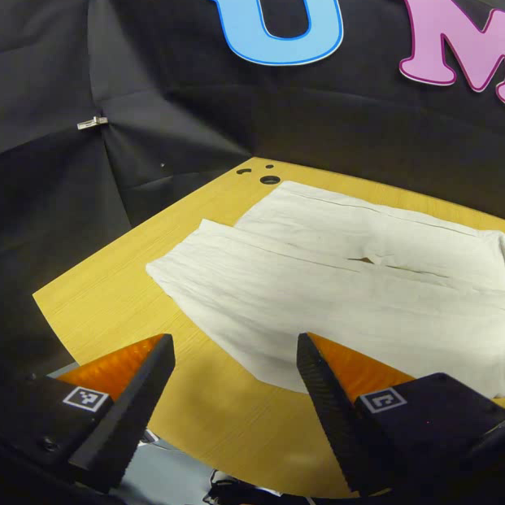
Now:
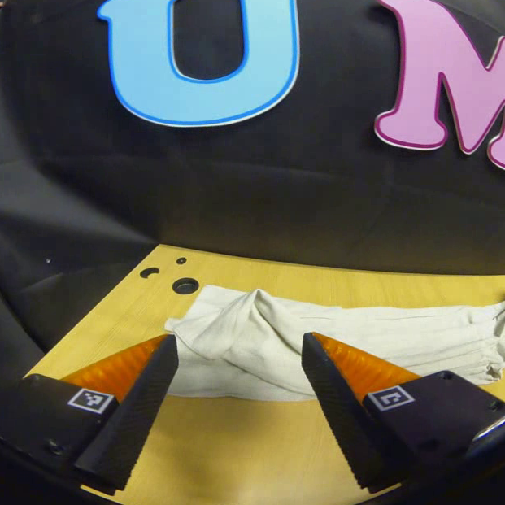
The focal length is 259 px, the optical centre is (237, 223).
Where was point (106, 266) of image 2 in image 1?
[209, 171]
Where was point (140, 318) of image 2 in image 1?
[226, 200]
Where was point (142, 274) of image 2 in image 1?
[237, 172]
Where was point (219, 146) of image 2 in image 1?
[299, 78]
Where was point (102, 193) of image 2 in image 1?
[212, 114]
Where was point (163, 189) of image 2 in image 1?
[260, 110]
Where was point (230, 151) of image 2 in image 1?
[306, 82]
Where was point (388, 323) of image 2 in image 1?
[423, 227]
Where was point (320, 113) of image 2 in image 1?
[362, 57]
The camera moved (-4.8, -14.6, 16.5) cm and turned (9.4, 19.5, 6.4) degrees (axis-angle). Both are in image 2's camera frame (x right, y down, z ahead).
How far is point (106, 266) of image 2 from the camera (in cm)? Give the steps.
Same point in image 1: (209, 171)
Lens distortion: too large to triangulate
Depth by eye ≈ 61.4 cm
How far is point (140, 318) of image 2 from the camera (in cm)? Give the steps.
Same point in image 1: (226, 200)
Lens distortion: too large to triangulate
Depth by eye ≈ 40.3 cm
